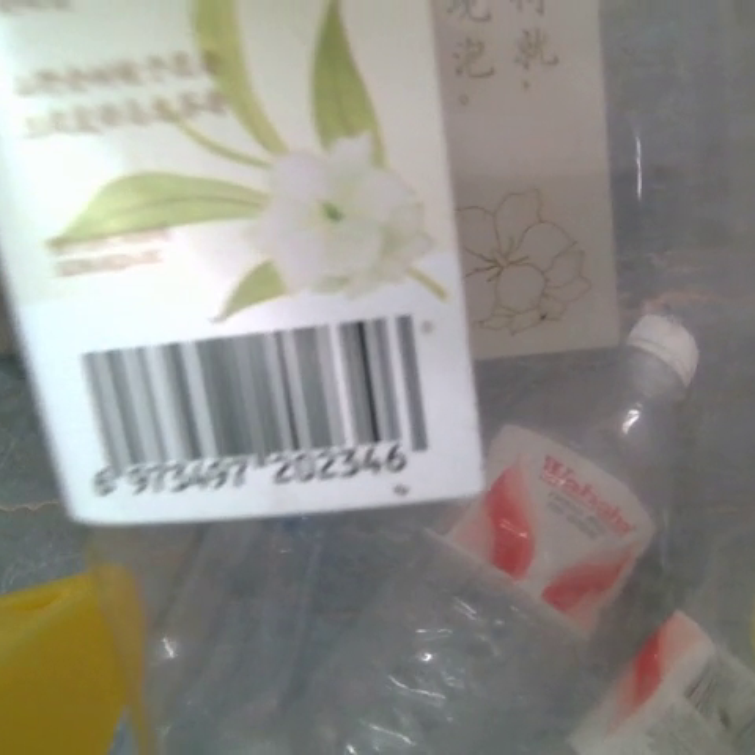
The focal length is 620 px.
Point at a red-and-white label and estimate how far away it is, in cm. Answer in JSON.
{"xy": [554, 522], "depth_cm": 19.2}
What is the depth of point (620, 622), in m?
0.206
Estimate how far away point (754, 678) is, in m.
0.155
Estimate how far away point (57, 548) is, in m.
0.322
